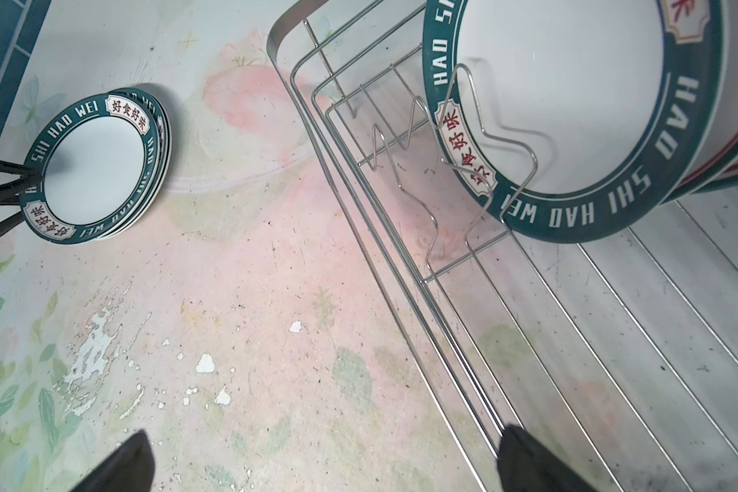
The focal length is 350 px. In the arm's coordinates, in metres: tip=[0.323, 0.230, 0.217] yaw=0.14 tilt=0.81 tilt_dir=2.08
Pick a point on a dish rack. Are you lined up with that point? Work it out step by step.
Dish rack: pixel (634, 343)
Spot straight below the gripper: (408, 385)
Error right in the image ≈ 0.151 m
Error up in the image ≈ 0.028 m
Image right, in the arm's axes = (cos(yaw), sin(yaw)) = (cos(0.14), sin(0.14)) = (0.990, 0.140)
Image up, in the arm's axes = (-sin(yaw), cos(yaw)) = (-0.140, 0.990)
Move = error right · image right + error up · image up = 0.151 · (0.990, 0.140) + 0.028 · (-0.140, 0.990) = (0.146, 0.049) m
New position = tip + move = (0.323, 0.230) + (0.146, 0.049) = (0.469, 0.279) m
Distance to move = √(0.146² + 0.049²) = 0.154 m
Lined up (within 0.02 m)? 0.154 ≥ 0.02, so no
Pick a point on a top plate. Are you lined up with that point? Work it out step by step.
Top plate: pixel (578, 15)
Spot straight below the gripper: (408, 385)
Error right in the image ≈ 0.108 m
Error up in the image ≈ 0.170 m
Image right, in the arm's axes = (cos(yaw), sin(yaw)) = (cos(0.14), sin(0.14)) = (0.990, 0.140)
Image up, in the arm's axes = (-sin(yaw), cos(yaw)) = (-0.140, 0.990)
Move = error right · image right + error up · image up = 0.108 · (0.990, 0.140) + 0.170 · (-0.140, 0.990) = (0.083, 0.183) m
New position = tip + move = (0.323, 0.230) + (0.083, 0.183) = (0.406, 0.413) m
Distance to move = √(0.083² + 0.183²) = 0.201 m
Lined up (within 0.02 m)? 0.201 ≥ 0.02, so no
